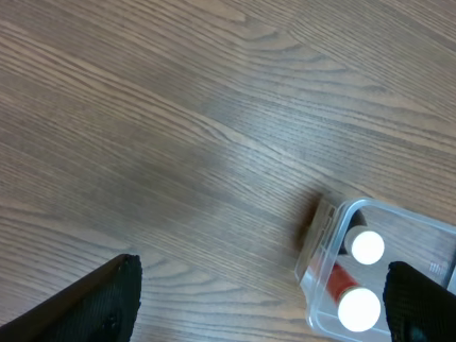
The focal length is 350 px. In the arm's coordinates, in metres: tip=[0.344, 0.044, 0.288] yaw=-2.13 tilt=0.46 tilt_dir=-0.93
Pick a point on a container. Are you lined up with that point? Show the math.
Container: at (426, 242)
Going straight down, the gripper lands at: (213, 173)
Error right in the picture ≈ 0.267 m
Error up in the picture ≈ -0.088 m
Picture right, in the arm's axes = (cos(yaw), sin(yaw)) = (cos(-2.13), sin(-2.13)) = (-0.531, -0.848)
Picture up, in the arm's axes = (-sin(yaw), cos(yaw)) = (0.848, -0.531)
Move = error right × picture right + error up × picture up = 0.267 × (-0.531, -0.848) + (-0.088) × (0.848, -0.531) = (-0.216, -0.180) m
Target = tip + move = (0.344, 0.044) + (-0.216, -0.180) = (0.128, -0.136) m
Distance to move = √((-0.216)² + (-0.180)²) = 0.281 m
Lined up (within 0.02 m)? 0.281 ≥ 0.02, so no
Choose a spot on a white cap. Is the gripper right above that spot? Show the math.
White cap: at (368, 246)
Going straight down, the gripper lands at: (213, 173)
Error right in the picture ≈ 0.127 m
Error up in the picture ≈ -0.052 m
Picture right, in the arm's axes = (cos(yaw), sin(yaw)) = (cos(-2.13), sin(-2.13)) = (-0.531, -0.848)
Picture up, in the arm's axes = (-sin(yaw), cos(yaw)) = (0.848, -0.531)
Move = error right × picture right + error up × picture up = 0.127 × (-0.531, -0.848) + (-0.052) × (0.848, -0.531) = (-0.112, -0.080) m
Target = tip + move = (0.344, 0.044) + (-0.112, -0.080) = (0.232, -0.036) m
Distance to move = √((-0.112)² + (-0.080)²) = 0.138 m
Lined up (within 0.02 m)? 0.138 ≥ 0.02, so no
